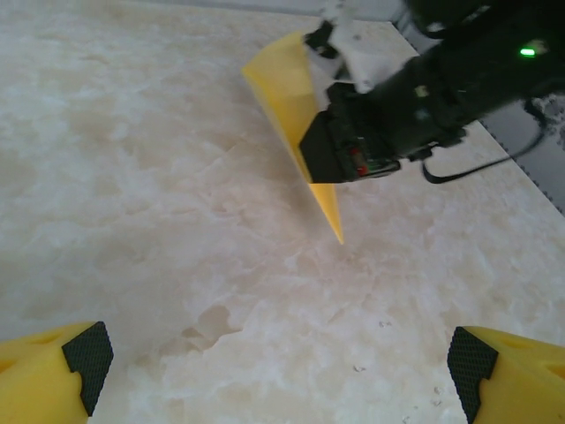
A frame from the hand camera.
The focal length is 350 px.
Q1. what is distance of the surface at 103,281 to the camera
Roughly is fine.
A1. 26 cm.

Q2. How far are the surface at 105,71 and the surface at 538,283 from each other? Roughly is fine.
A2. 57 cm.

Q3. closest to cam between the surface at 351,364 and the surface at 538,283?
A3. The surface at 351,364.

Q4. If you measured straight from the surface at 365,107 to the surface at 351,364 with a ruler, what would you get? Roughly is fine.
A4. 21 cm.

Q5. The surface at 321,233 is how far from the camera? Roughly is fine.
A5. 35 cm.

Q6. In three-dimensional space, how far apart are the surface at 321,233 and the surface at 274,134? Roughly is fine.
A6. 13 cm.

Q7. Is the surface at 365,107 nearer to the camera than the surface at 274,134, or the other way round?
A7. The surface at 365,107.

